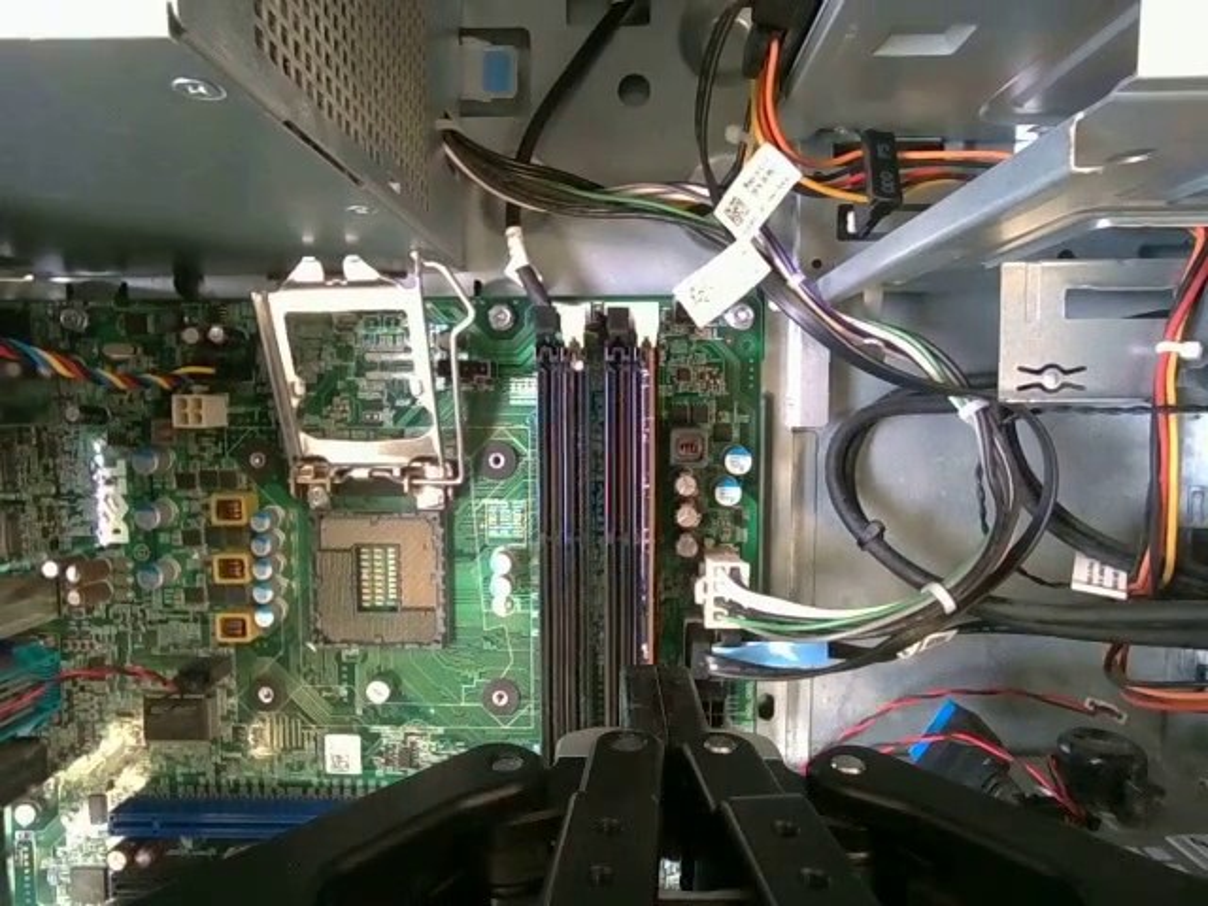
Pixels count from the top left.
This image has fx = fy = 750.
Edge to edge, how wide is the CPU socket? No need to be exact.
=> 4 cm
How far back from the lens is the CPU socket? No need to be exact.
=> 23 cm
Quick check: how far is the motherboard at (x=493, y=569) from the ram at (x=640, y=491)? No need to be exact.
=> 5 cm
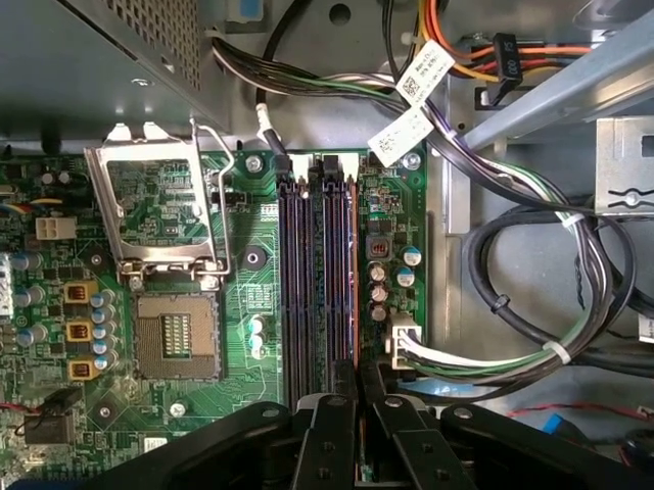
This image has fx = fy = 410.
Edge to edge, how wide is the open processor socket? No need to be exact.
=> 4 cm
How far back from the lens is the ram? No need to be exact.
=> 18 cm
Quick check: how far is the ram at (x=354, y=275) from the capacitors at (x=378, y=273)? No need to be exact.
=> 1 cm
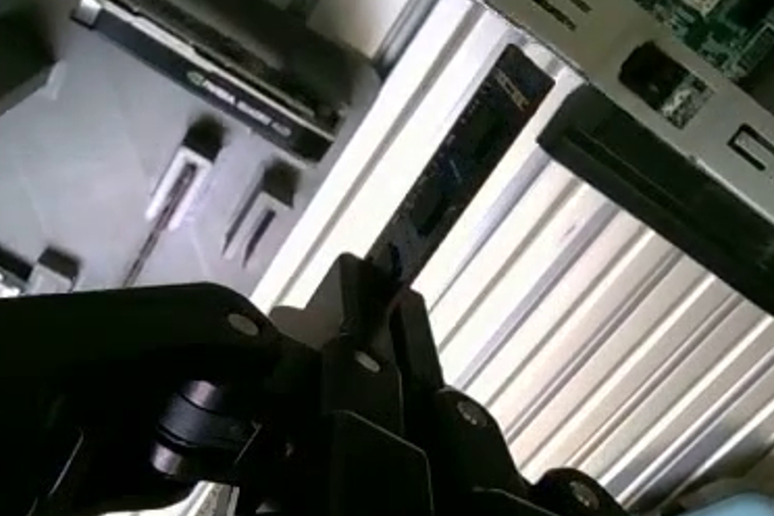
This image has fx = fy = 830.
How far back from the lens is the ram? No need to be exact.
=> 14 cm
